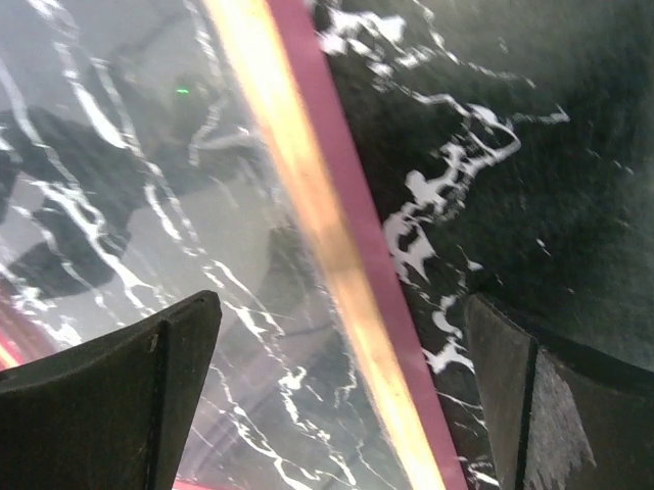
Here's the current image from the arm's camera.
**Point (167, 133) is how far from the camera? [centimetres] Just the number.**
16.6

**Verify: point (165, 362) has smaller depth from the camera than point (293, 276).**
yes

**ok so point (572, 150) and point (217, 227), which one is further away from the camera in this shot**
point (217, 227)

**Point (36, 103) and point (229, 126): distance? [centimetres] Just the number.**
9.1

**Give me the depth of point (229, 126). [centimetres] Just the number.**
15.2

**How long would a straight line from point (217, 227) to point (293, 276) be? [centimetres] Just the number.**
3.6

**Compute the depth of point (36, 103) in camera coordinates. [centimetres] Just the number.**
18.6

**distance from point (572, 150) to point (165, 362)? [centimetres] Just the number.**
11.6

